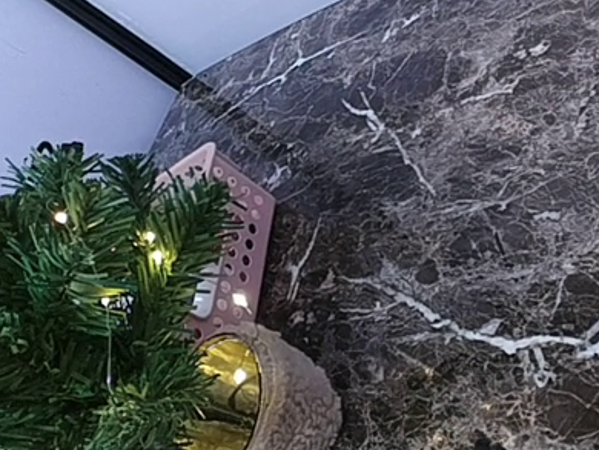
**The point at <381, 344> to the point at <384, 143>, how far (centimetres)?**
16.2

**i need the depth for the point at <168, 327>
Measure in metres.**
0.233

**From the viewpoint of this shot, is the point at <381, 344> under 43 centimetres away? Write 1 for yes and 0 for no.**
1

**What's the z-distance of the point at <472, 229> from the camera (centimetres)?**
30.1

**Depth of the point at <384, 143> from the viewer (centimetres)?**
39.8

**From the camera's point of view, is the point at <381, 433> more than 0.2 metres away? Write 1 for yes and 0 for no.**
1

